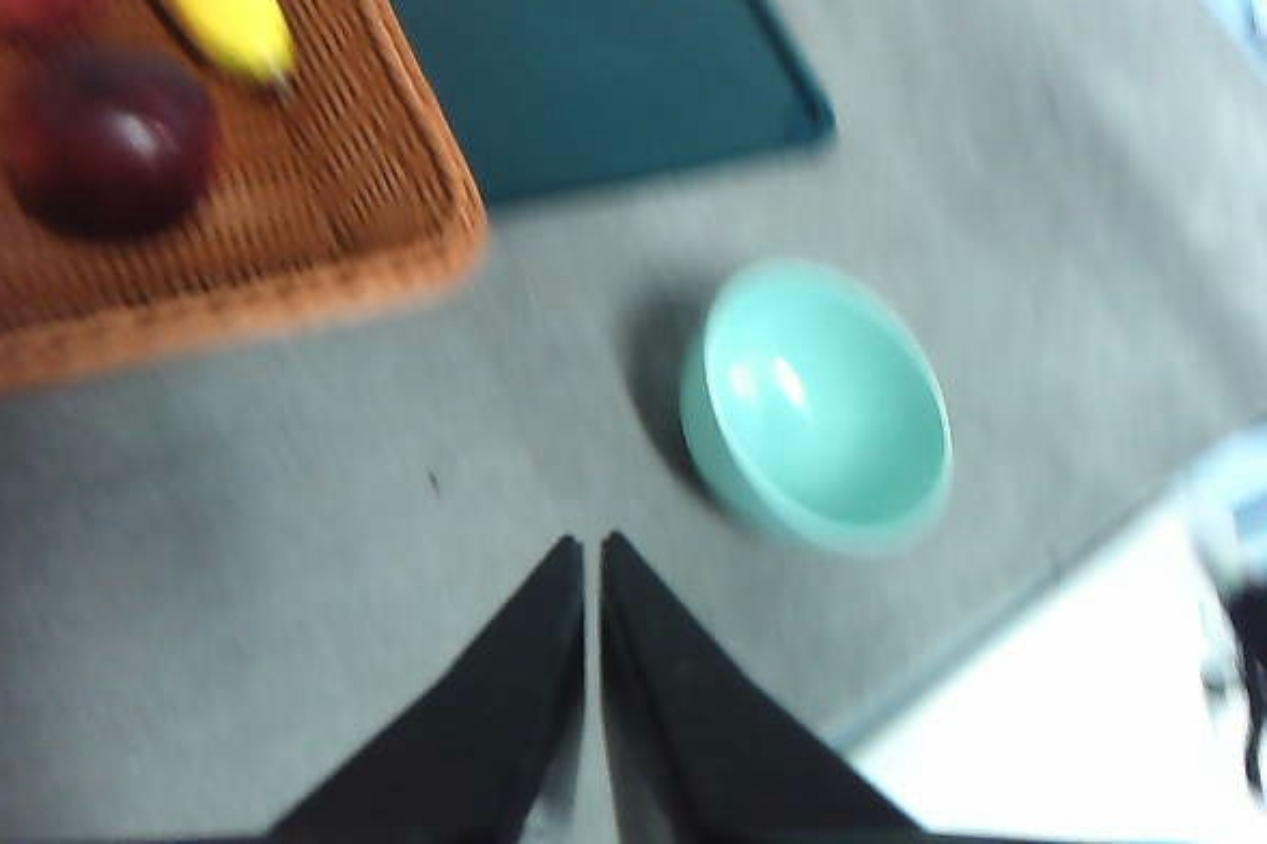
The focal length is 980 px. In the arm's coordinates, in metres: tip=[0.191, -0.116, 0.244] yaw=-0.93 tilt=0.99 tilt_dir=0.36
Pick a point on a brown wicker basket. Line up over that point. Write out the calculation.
Brown wicker basket: at (339, 218)
Where the gripper would land: (301, 801)
Offset right in the picture ≈ -0.022 m (as if seen from straight overhead; perspective puts the point's pixel right of the landing spot)
Offset up in the picture ≈ 0.200 m
Picture right, in the arm's axes = (cos(yaw), sin(yaw)) = (cos(-0.93), sin(-0.93)) = (0.598, -0.802)
Picture up, in the arm's axes = (-sin(yaw), cos(yaw)) = (0.802, 0.598)
Move = offset right * picture right + offset up * picture up = -0.022 * (0.598, -0.802) + 0.200 * (0.802, 0.598) = (0.147, 0.137) m
Goal = tip + move = (0.191, -0.116) + (0.147, 0.137) = (0.338, 0.021) m
Distance to move = sqrt(0.147^2 + 0.137^2) = 0.201 m
Lined up before moving (within 0.02 m)? 0.201 >= 0.02, so no
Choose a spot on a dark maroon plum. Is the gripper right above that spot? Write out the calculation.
Dark maroon plum: at (108, 145)
Where the gripper would land: (301, 801)
Offset right in the picture ≈ -0.095 m
Offset up in the picture ≈ 0.162 m
Picture right, in the arm's axes = (cos(yaw), sin(yaw)) = (cos(-0.93), sin(-0.93)) = (0.598, -0.802)
Picture up, in the arm's axes = (-sin(yaw), cos(yaw)) = (0.802, 0.598)
Move = offset right * picture right + offset up * picture up = -0.095 * (0.598, -0.802) + 0.162 * (0.802, 0.598) = (0.073, 0.173) m
Goal = tip + move = (0.191, -0.116) + (0.073, 0.173) = (0.264, 0.057) m
Distance to move = sqrt(0.073^2 + 0.173^2) = 0.188 m
Lined up (within 0.02 m)? 0.188 >= 0.02, so no
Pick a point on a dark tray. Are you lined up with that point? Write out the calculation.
Dark tray: at (580, 48)
Where the gripper would land: (301, 801)
Offset right in the picture ≈ 0.081 m
Offset up in the picture ≈ 0.348 m
Picture right, in the arm's axes = (cos(yaw), sin(yaw)) = (cos(-0.93), sin(-0.93)) = (0.598, -0.802)
Picture up, in the arm's axes = (-sin(yaw), cos(yaw)) = (0.802, 0.598)
Move = offset right * picture right + offset up * picture up = 0.081 * (0.598, -0.802) + 0.348 * (0.802, 0.598) = (0.328, 0.143) m
Goal = tip + move = (0.191, -0.116) + (0.328, 0.143) = (0.519, 0.027) m
Distance to move = sqrt(0.328^2 + 0.143^2) = 0.358 m
Lined up (within 0.02 m)? 0.358 >= 0.02, so no
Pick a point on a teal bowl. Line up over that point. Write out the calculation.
Teal bowl: at (824, 403)
Where the gripper would land: (301, 801)
Offset right in the picture ≈ 0.209 m
Offset up in the picture ≈ 0.176 m
Picture right, in the arm's axes = (cos(yaw), sin(yaw)) = (cos(-0.93), sin(-0.93)) = (0.598, -0.802)
Picture up, in the arm's axes = (-sin(yaw), cos(yaw)) = (0.802, 0.598)
Move = offset right * picture right + offset up * picture up = 0.209 * (0.598, -0.802) + 0.176 * (0.802, 0.598) = (0.266, -0.062) m
Goal = tip + move = (0.191, -0.116) + (0.266, -0.062) = (0.457, -0.178) m
Distance to move = sqrt(0.266^2 + (-0.062)^2) = 0.273 m
Lined up before moving (within 0.02 m)? 0.273 >= 0.02, so no
